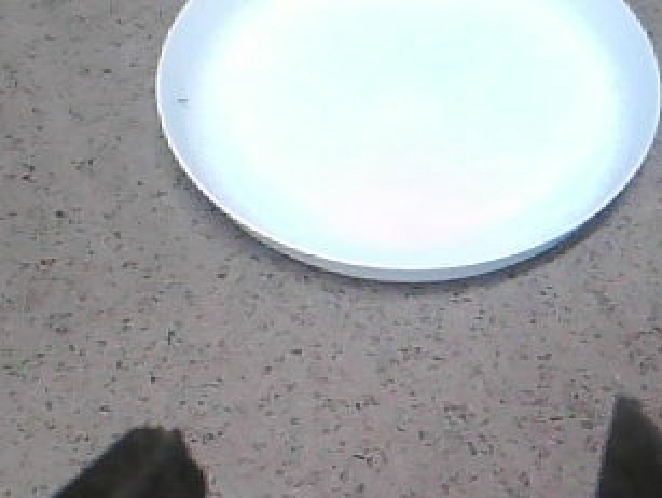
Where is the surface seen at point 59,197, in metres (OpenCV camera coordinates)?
(-0.096, -0.018, 0.384)

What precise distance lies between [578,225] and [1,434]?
193 mm

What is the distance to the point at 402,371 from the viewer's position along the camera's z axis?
13.15 inches

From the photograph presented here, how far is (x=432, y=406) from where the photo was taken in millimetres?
326

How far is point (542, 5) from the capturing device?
425 mm

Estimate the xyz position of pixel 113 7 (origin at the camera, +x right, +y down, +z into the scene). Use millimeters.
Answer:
(-89, -100, 446)

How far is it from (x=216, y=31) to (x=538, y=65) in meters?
0.126

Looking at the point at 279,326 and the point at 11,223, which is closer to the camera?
the point at 279,326

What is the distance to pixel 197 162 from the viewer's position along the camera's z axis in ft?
1.223

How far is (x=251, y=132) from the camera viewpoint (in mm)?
394

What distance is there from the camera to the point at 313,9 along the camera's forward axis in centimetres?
43.5

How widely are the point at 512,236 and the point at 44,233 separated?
0.162 metres

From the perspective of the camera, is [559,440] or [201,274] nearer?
[559,440]

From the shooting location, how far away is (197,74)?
1.327 feet

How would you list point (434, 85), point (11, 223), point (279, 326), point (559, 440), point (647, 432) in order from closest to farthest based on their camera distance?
1. point (647, 432)
2. point (559, 440)
3. point (279, 326)
4. point (11, 223)
5. point (434, 85)

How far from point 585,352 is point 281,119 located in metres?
0.143

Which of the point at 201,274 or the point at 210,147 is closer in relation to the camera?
the point at 201,274

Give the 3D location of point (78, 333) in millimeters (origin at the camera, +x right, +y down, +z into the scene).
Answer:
(-81, 27, 349)

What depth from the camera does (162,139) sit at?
1.312ft

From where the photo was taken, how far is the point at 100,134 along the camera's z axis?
403 mm

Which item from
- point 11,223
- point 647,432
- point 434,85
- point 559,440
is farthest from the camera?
point 434,85

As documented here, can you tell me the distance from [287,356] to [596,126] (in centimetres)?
14.6
